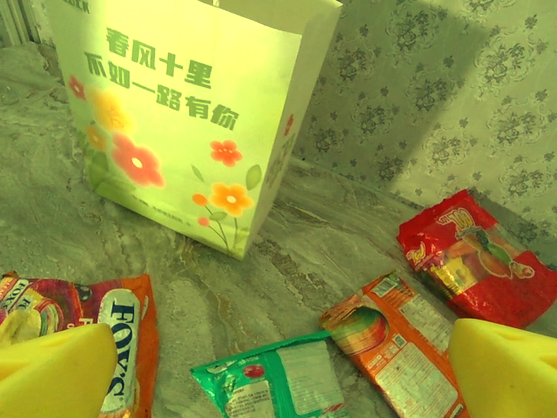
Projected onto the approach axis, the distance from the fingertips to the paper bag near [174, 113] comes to 223 mm.
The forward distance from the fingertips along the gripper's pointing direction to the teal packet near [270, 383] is 121 mm.
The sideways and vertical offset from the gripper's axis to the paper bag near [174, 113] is 89 mm to the left and 23 mm up.
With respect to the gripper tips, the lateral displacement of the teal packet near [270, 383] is 8 mm to the left.
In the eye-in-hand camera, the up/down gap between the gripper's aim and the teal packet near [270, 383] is 176 mm down.
